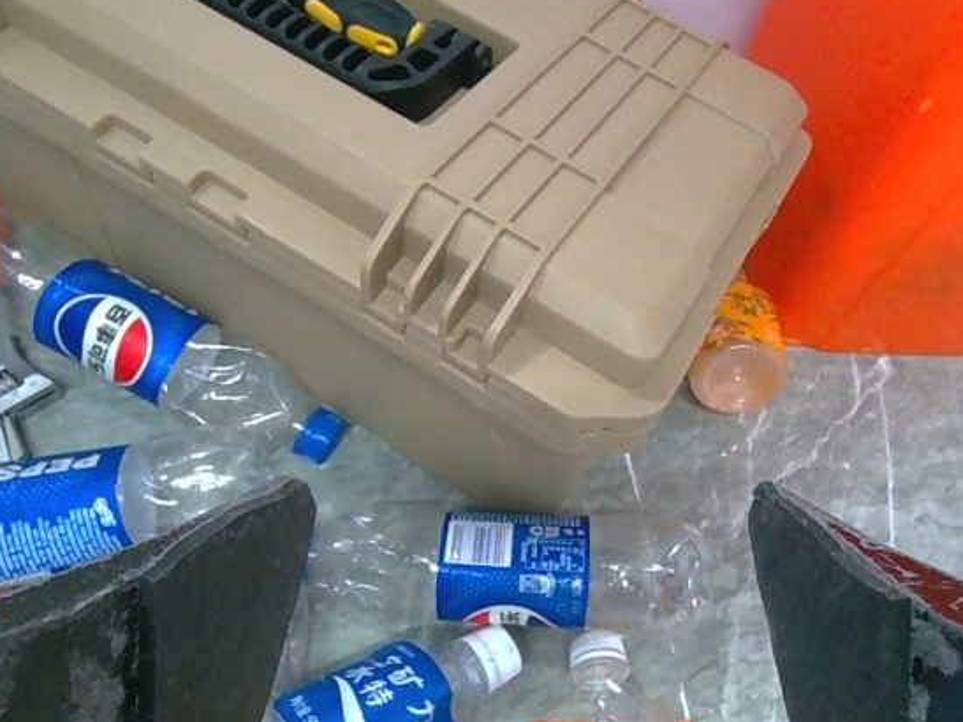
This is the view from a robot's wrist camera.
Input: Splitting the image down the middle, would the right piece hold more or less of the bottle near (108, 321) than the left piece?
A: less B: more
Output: A: less
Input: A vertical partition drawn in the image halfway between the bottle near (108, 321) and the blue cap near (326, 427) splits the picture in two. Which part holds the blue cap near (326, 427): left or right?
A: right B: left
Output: A: right
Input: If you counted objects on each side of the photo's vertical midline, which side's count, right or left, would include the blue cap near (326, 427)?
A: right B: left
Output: B: left
